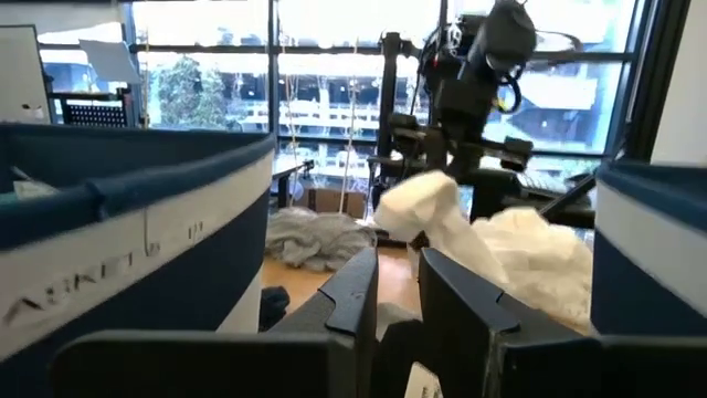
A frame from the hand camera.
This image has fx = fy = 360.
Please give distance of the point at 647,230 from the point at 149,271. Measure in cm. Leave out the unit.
20.5
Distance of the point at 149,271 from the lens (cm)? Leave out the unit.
12.0
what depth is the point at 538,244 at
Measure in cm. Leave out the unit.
58.2
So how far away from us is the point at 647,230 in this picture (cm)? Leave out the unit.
15.9
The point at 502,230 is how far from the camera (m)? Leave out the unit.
0.626
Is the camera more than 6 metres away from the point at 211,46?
No.
